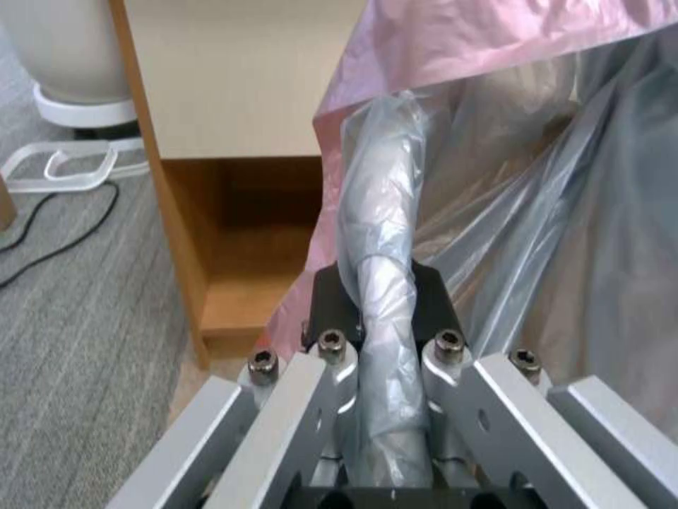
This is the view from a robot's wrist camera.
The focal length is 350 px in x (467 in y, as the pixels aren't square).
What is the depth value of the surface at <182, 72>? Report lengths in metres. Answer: roughly 0.327 m
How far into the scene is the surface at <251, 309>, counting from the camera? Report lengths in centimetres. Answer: roughly 53.8 cm
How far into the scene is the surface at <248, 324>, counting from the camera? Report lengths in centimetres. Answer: roughly 51.8 cm
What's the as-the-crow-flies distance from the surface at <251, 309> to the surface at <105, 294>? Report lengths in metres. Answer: roughly 0.302 m
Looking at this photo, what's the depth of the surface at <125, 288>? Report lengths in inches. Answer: roughly 25.0 in
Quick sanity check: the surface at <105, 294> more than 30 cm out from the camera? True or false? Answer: true
